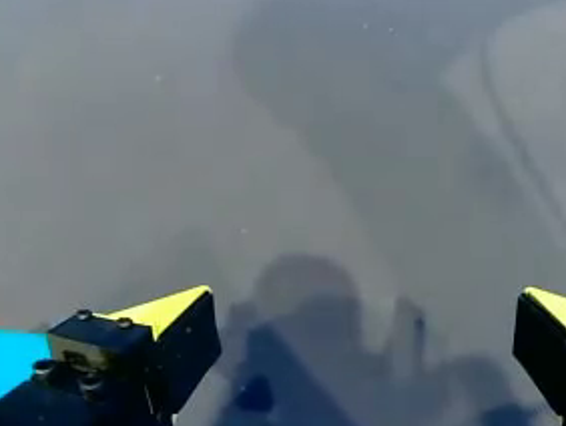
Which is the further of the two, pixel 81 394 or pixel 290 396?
pixel 290 396

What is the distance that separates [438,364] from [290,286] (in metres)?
0.111

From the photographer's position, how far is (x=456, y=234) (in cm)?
27.6

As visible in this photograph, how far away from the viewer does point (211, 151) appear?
1.014 feet

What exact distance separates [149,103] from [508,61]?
304 mm

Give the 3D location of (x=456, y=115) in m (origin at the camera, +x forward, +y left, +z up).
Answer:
(0.298, -0.132, 0.073)

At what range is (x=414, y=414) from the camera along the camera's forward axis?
250 mm

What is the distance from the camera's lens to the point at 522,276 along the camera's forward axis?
0.863 feet

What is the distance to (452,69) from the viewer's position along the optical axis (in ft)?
1.011

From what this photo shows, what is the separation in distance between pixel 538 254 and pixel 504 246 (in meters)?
0.028

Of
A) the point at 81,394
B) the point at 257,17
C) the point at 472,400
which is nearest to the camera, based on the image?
the point at 81,394

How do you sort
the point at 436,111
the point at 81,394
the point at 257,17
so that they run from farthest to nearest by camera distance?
the point at 257,17 → the point at 436,111 → the point at 81,394

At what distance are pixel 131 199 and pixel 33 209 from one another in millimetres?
97

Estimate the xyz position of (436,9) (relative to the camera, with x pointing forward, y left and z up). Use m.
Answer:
(0.326, -0.133, 0.179)

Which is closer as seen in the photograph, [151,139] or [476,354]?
[476,354]

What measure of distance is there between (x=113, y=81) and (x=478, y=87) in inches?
12.12

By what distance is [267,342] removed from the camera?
0.892 feet

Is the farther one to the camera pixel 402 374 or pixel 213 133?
pixel 213 133

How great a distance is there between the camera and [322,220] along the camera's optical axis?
0.289 metres

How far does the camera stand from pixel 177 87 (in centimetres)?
32.7

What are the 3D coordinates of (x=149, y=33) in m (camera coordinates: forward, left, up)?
(0.345, 0.126, 0.153)

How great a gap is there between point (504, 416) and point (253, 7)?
38.2 cm

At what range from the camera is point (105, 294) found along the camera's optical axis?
28.9cm
